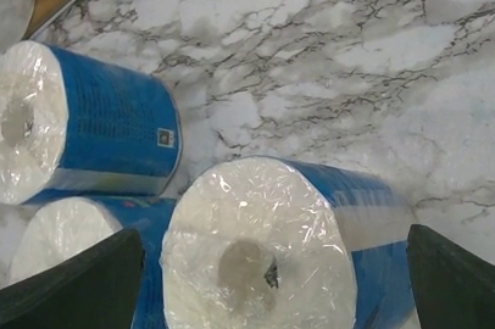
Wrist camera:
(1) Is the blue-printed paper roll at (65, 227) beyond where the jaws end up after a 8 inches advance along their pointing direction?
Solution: No.
